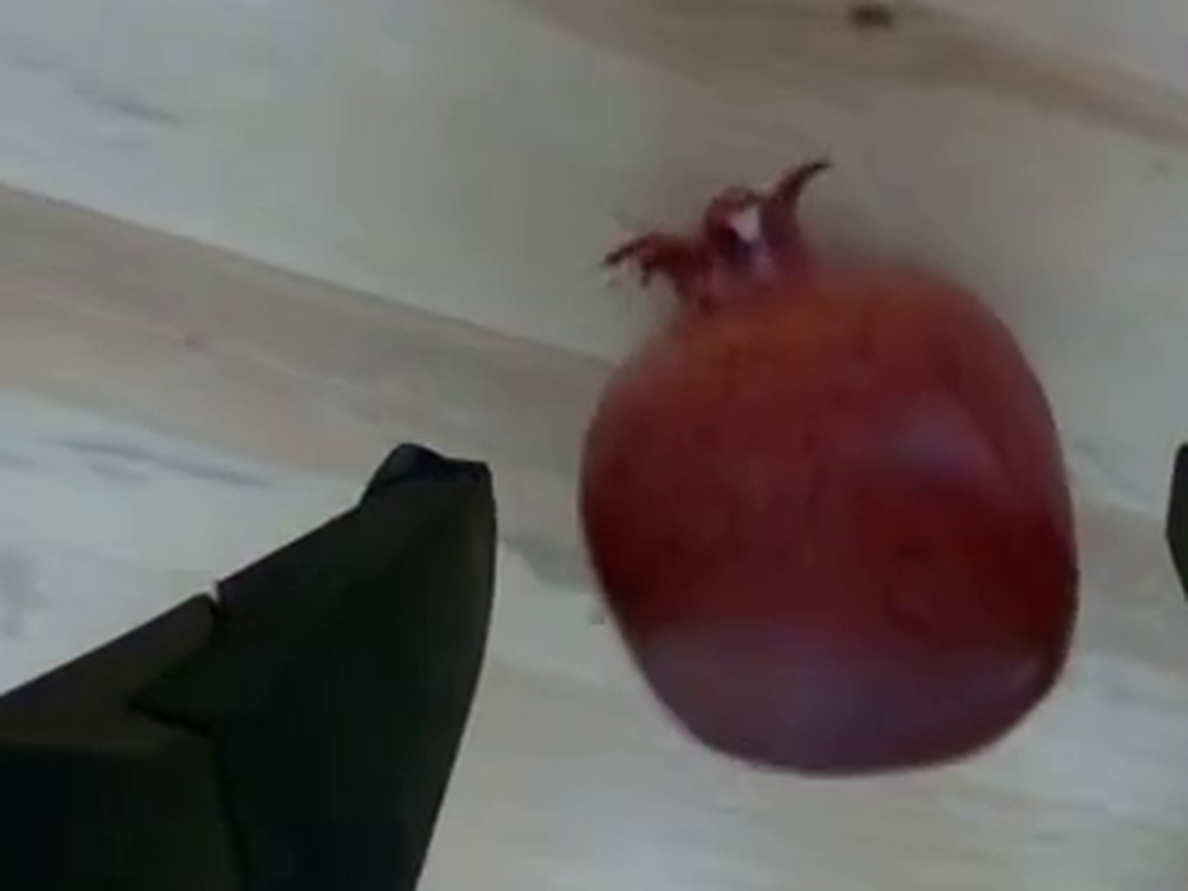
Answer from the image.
**To pick up the dark red pomegranate, how wide is it across, in mm? Format: JSON**
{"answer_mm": 45}

**What distance is the dark red pomegranate from the camera at, in mm? Format: JSON**
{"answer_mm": 95}

